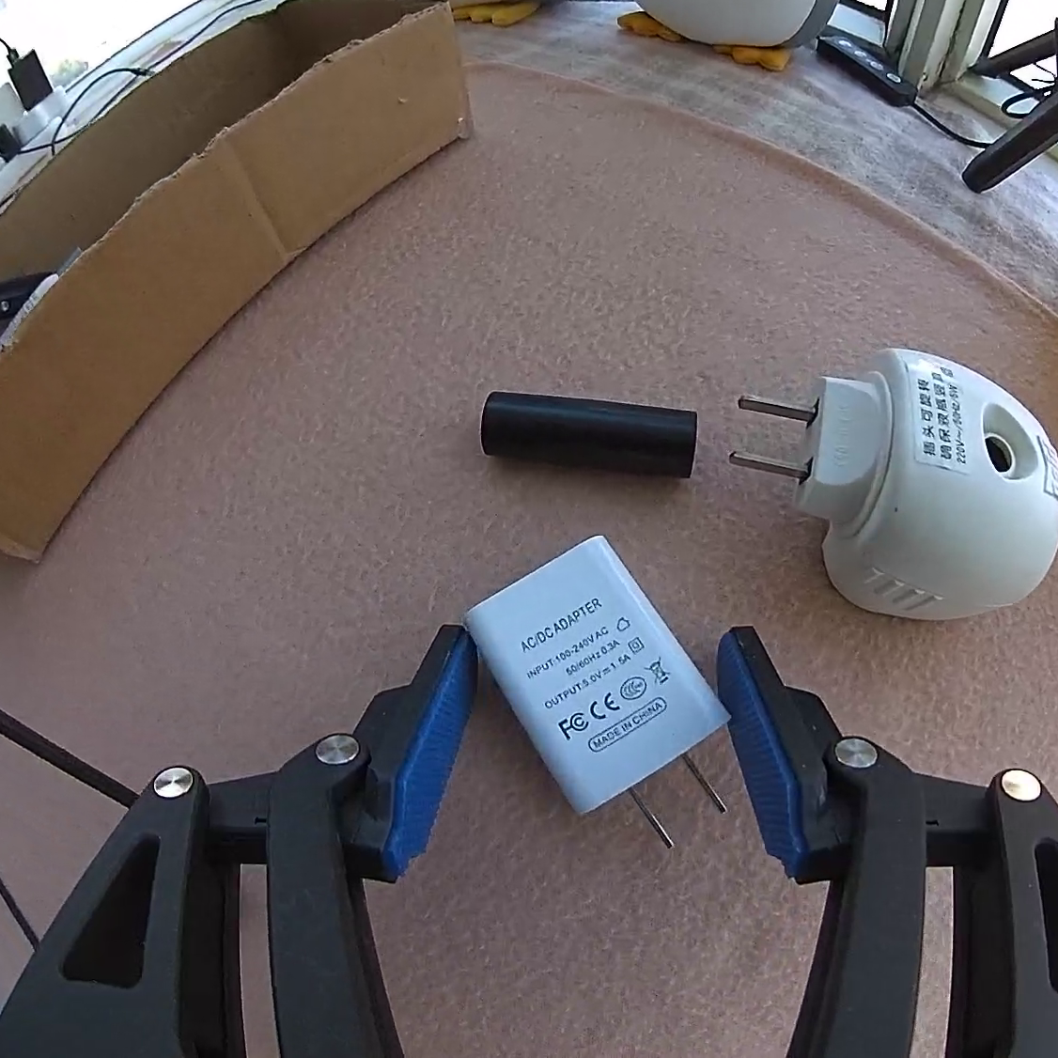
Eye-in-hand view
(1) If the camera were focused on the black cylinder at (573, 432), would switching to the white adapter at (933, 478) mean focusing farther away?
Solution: no
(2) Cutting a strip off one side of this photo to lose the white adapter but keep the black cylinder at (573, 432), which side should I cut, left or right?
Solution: right
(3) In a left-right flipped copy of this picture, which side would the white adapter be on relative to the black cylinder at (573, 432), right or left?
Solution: left
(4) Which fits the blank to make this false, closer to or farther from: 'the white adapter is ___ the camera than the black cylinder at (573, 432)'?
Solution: farther from
